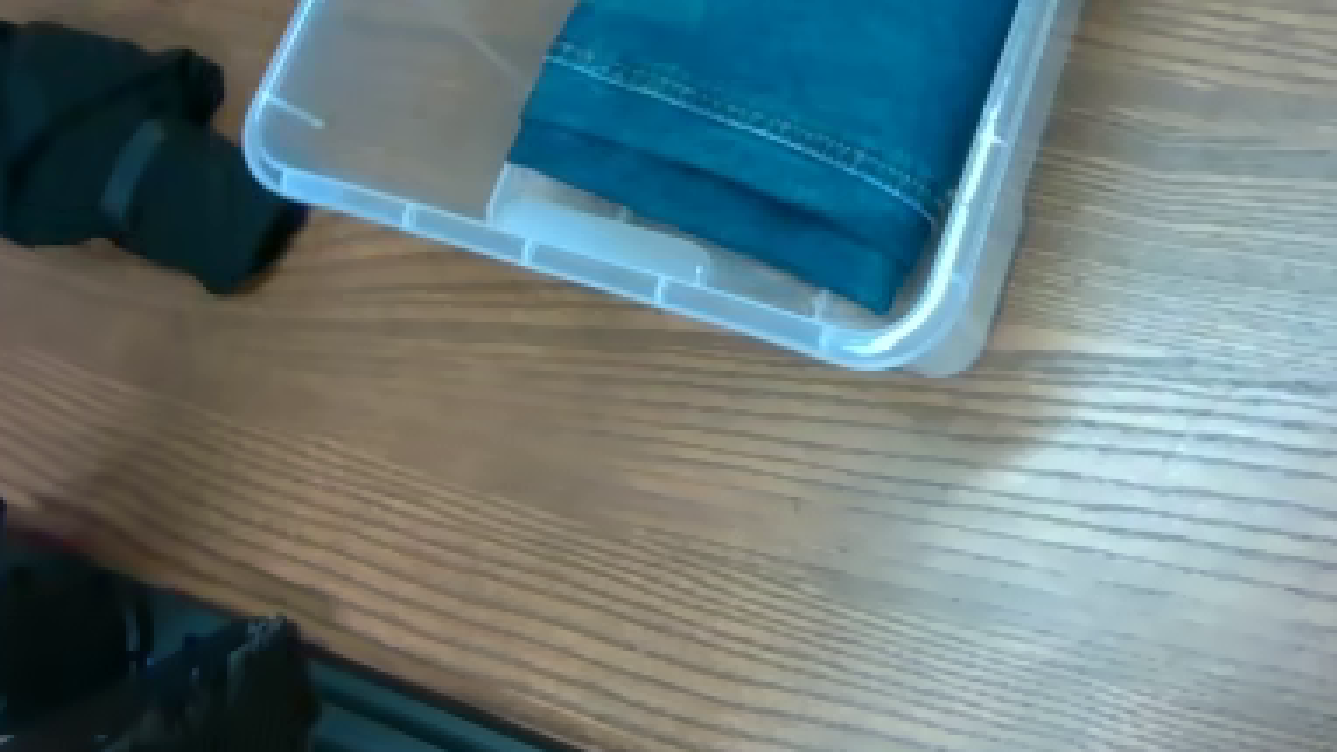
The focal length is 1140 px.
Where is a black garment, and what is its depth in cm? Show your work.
Pixel: (57, 145)
Edges: (68, 244), (118, 44)
Apparent span = sqrt((118 - 68)^2 + (244 - 44)^2) = 206 px
True span ≈ 10.6 cm
Depth = focal length * true span / apparent span = 1140 * 10.6 / 206 = 58.7 cm
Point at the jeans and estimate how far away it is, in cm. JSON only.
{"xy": [757, 99], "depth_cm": 44.1}
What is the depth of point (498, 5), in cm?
50.6
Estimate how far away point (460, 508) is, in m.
0.498
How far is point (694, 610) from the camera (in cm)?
45.4
